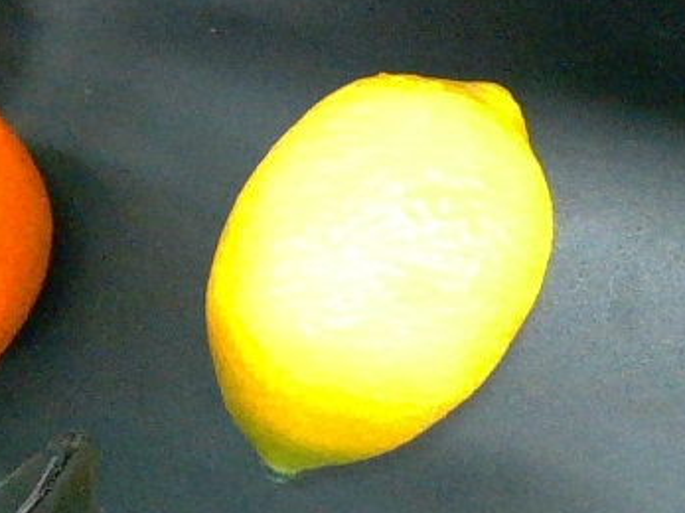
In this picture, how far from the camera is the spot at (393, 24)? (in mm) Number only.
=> 213
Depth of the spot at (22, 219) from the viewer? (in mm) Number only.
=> 177
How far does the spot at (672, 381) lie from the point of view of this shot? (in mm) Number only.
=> 184
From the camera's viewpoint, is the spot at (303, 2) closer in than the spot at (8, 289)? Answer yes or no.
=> no
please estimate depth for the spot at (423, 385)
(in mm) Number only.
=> 137
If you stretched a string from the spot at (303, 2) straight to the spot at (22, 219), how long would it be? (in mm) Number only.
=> 96
